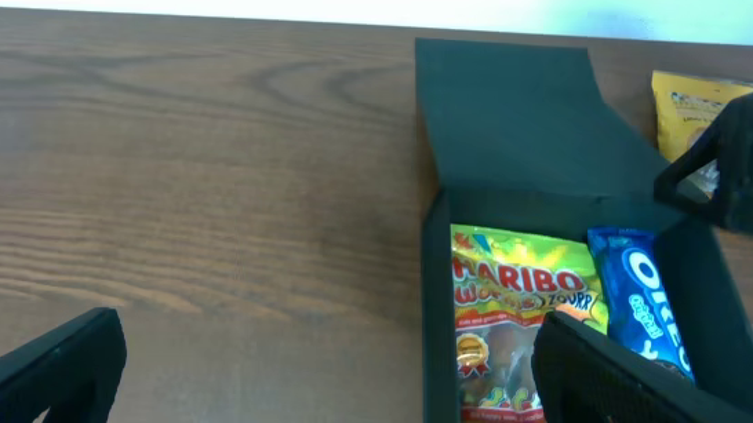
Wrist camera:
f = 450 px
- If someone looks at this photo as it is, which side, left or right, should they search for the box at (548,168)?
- Right
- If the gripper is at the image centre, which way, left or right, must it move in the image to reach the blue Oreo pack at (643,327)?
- Right
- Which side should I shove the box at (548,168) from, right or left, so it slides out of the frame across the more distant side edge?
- Right
